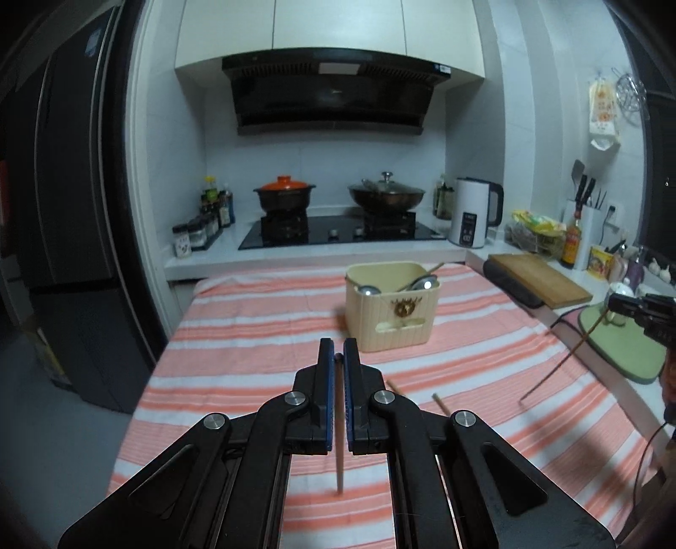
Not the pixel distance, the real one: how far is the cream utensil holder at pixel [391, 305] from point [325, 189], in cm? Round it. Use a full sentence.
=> Measured point to point, the cream utensil holder at pixel [391, 305] and point [325, 189] are 97 centimetres apart.
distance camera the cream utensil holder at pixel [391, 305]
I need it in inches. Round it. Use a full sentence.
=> The cream utensil holder at pixel [391, 305] is at a depth of 17 inches.
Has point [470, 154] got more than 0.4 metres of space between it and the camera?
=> yes
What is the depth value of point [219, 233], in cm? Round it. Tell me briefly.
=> The z-distance from the camera to point [219, 233] is 102 centimetres.
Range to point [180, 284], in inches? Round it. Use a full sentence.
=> The estimated depth of point [180, 284] from the camera is 30 inches.
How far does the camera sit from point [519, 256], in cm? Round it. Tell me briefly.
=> From the lens, point [519, 256] is about 71 centimetres away.
